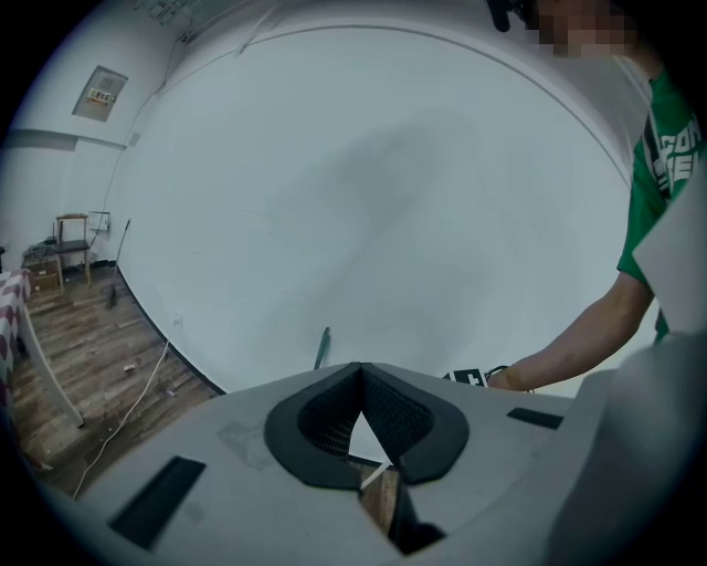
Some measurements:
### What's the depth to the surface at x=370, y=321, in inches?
19.9 inches.

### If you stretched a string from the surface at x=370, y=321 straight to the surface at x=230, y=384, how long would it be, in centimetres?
84.8 centimetres.

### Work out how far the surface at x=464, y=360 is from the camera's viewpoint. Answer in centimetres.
48.4 centimetres.

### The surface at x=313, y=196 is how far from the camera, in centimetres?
46.6 centimetres.

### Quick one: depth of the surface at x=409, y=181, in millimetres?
421 millimetres.

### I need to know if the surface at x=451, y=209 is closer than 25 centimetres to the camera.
No.

